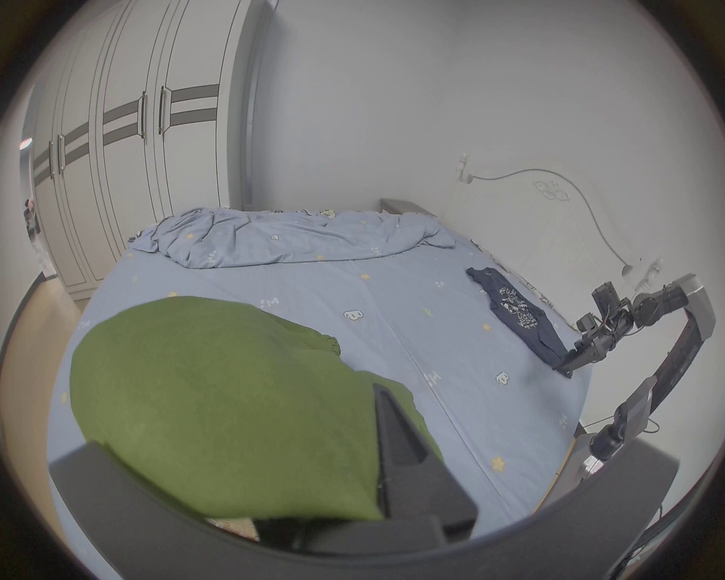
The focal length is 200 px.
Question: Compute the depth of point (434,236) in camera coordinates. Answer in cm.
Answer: 106.4 centimetres

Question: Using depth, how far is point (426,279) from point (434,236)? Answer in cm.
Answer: 44.5 centimetres

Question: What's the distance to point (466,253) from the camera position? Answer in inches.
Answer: 43.0 inches

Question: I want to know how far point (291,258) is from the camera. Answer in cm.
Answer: 65.5 centimetres

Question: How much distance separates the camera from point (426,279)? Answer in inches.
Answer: 29.4 inches

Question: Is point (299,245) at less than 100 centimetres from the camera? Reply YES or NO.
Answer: YES

